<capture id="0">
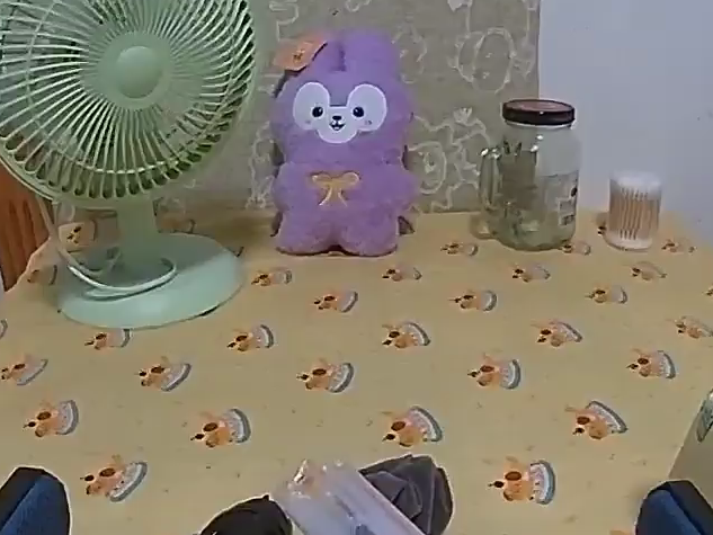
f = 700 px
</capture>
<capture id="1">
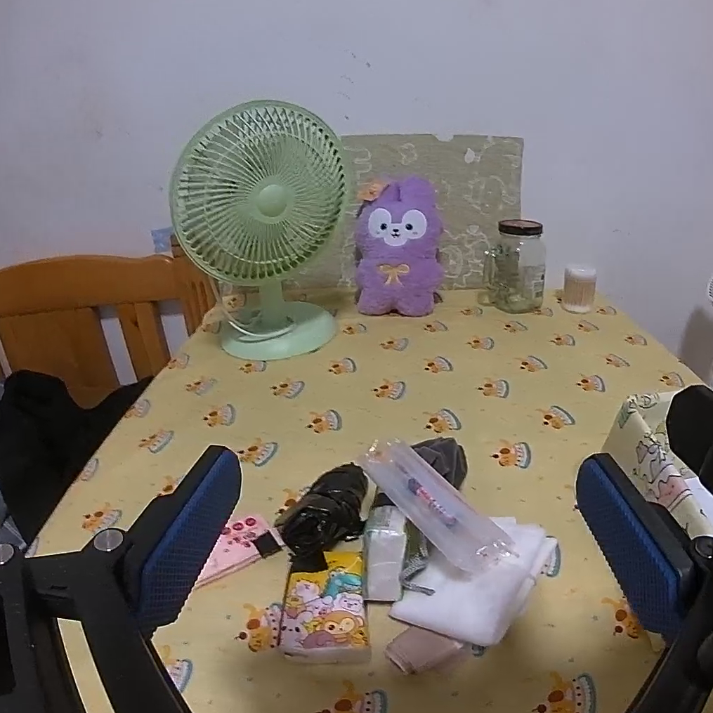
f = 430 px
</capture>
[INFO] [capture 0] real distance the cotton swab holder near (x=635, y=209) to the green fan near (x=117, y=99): 19.7 inches
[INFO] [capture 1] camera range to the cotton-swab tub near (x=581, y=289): 26.2 inches
